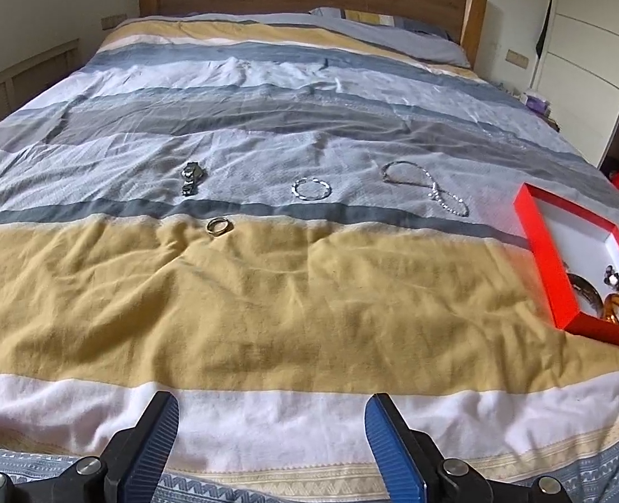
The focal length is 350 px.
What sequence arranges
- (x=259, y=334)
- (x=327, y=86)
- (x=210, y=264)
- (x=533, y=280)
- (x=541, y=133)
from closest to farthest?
1. (x=259, y=334)
2. (x=210, y=264)
3. (x=533, y=280)
4. (x=327, y=86)
5. (x=541, y=133)

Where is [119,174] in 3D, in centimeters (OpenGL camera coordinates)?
(-21.2, 9.6, -34.5)

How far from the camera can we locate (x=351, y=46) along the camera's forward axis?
4.086 feet

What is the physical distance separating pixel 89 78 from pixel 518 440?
116.4cm

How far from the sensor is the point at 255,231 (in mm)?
299

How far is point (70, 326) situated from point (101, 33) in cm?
217.2

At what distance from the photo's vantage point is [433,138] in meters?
0.55

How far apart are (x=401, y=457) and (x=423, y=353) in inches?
6.03

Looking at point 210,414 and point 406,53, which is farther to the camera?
point 406,53

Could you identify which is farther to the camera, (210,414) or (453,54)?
(453,54)

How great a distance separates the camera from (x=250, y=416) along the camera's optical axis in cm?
17.8

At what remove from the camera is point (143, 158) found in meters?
0.38

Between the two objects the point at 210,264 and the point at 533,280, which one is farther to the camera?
the point at 533,280

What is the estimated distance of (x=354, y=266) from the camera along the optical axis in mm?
275

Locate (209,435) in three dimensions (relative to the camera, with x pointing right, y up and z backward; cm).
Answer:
(-5.5, -10.3, -16.9)

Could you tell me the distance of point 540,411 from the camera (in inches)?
7.98

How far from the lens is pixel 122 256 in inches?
10.26

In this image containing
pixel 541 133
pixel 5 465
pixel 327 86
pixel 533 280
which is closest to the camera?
pixel 5 465

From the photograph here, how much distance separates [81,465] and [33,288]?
0.24 metres

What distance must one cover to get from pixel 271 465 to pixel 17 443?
16.4 centimetres

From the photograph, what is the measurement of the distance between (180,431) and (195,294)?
96 millimetres

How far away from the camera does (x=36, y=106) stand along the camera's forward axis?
60.3cm

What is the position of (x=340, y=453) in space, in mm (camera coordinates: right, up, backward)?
(18, -100, -151)
